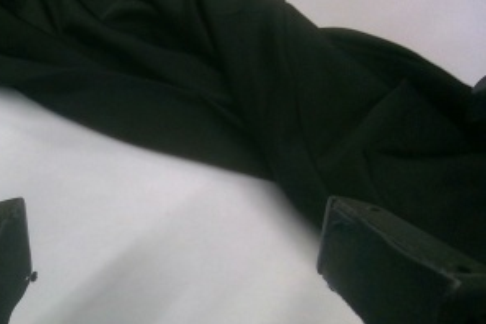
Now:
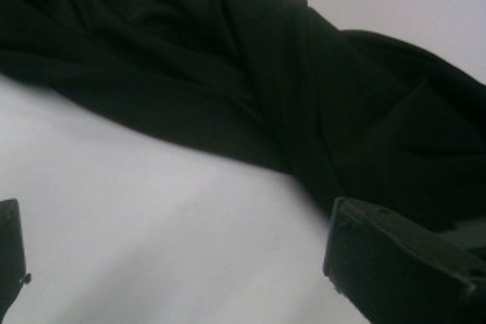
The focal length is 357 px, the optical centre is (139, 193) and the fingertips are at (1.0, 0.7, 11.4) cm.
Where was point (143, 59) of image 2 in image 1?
[115, 58]
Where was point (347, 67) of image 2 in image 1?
[327, 67]
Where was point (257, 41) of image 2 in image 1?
[234, 39]
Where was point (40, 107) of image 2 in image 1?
[4, 110]
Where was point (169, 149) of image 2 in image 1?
[142, 154]
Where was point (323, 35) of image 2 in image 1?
[301, 32]
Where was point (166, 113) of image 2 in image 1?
[137, 116]
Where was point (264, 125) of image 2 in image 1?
[242, 128]
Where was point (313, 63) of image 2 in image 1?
[292, 62]
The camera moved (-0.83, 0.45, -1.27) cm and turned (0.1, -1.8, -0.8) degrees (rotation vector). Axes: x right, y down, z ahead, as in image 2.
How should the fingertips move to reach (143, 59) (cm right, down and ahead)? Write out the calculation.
Same point in image 1: (115, 58)
Lens distortion: small
Corrected for the turn = (115, 58) rotated by (-0.1, 1.8, 0.8) degrees = (128, 59)
Shift in x = 128 - 143 = -15 px
Pixels from centre = 128 - 139 = -11 px
Depth = (focal length * move right - pixels from centre * move ahead) / shift = (357 * (-0.83) - (-11) * (-1.27)) / (-15) = (-296.31 - 13.97) / (-15) = -310.28 / (-15) = 20.7 cm
Right of the camera = (x - centre x) * depth / focal length = (143 - 139) * 20.7 / 357 = 0.2 cm
Down from the camera = (y - centre y) * depth / focal length = (59 - 193) * 20.7 / 357 = -7.8 cm
Offset = (right, down, depth) - fingertips = (0.2, -7.8, 20.7) - (1.0, 0.7, 11.4) = (-0.8, -8.5, 9.3) cm
Between the fingers? no
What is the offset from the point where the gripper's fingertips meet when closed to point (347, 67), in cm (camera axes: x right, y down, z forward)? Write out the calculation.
Same point in image 1: (327, 67)
Lens distortion: small
Corrected for the turn = (327, 67) rotated by (-0.1, 1.8, 0.8) degrees = (343, 68)
Shift in x = 343 - 347 = -4 px, too small to triangulate
Estimated depth ≈ 18.9 cm
Right of the camera ≈ 11.2 cm
Down from the camera ≈ -6.7 cm
Offset = (right, down, depth) - fingertips = (11.2, -6.7, 18.9) - (1.0, 0.7, 11.4) = (10.2, -7.4, 7.5) cm
Between the fingers? no
